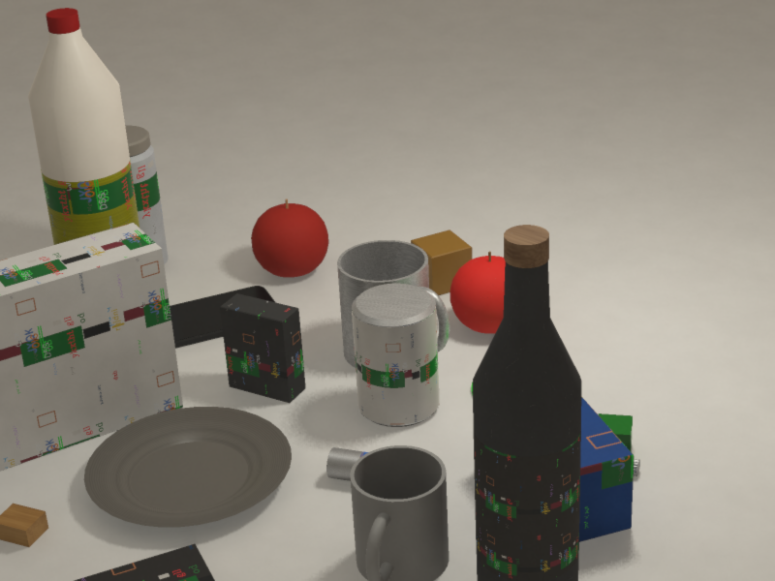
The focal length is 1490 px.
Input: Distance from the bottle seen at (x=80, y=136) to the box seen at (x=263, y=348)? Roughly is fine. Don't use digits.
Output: twenty-eight centimetres
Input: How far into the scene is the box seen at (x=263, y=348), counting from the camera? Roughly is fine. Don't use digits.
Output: one hundred thirty-five centimetres
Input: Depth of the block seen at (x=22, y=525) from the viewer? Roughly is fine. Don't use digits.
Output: one hundred twenty centimetres
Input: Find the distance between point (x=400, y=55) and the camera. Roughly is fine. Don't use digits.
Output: two hundred eighteen centimetres
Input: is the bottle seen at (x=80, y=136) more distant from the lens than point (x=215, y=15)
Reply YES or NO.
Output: NO
